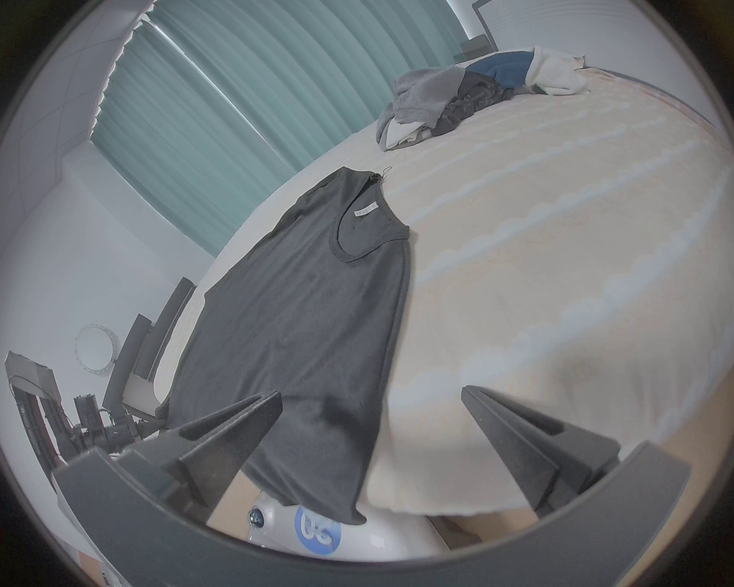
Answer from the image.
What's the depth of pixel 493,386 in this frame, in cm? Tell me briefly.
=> The distance from the camera to pixel 493,386 is 7.9 cm.
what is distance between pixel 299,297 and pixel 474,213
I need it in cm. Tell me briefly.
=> distance from pixel 299,297 to pixel 474,213 is roughly 18.6 cm
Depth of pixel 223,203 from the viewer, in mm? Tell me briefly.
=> Pixel 223,203 sits 1629 mm from the camera.
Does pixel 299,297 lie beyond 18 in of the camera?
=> No.
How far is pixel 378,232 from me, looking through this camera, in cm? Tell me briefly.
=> Pixel 378,232 is at a depth of 19.9 cm.
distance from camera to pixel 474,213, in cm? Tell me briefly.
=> In camera coordinates, pixel 474,213 has a depth of 14.5 cm.
